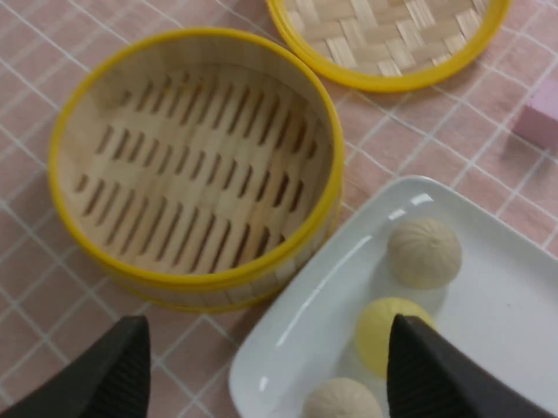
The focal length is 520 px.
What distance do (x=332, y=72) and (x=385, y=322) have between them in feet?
0.771

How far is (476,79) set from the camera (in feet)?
1.587

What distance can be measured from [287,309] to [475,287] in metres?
0.140

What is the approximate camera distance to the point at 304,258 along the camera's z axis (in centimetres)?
39.1

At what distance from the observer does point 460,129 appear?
1.516ft

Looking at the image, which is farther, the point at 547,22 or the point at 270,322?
the point at 547,22

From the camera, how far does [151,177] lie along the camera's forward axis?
0.423 metres

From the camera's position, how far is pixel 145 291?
0.372 m

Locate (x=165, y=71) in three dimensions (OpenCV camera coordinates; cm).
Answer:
(-10.0, -12.1, 46.0)

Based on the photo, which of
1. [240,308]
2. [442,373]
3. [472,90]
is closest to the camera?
[442,373]

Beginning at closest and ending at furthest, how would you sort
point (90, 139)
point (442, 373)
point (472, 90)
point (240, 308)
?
point (442, 373), point (240, 308), point (90, 139), point (472, 90)

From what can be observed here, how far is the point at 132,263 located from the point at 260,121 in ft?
0.518

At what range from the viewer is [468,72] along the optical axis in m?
0.487

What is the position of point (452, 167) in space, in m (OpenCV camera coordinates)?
(0.143, -0.034, 0.446)

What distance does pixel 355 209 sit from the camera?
43.1 cm

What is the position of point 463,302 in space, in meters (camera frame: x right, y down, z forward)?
(0.134, 0.069, 0.393)

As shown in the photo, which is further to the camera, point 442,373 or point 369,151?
point 369,151

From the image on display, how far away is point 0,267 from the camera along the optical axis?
422 mm

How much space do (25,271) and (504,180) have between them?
397mm

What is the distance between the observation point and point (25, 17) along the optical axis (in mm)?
537

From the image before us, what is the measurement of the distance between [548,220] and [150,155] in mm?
322

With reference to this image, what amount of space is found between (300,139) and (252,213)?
7.9 centimetres
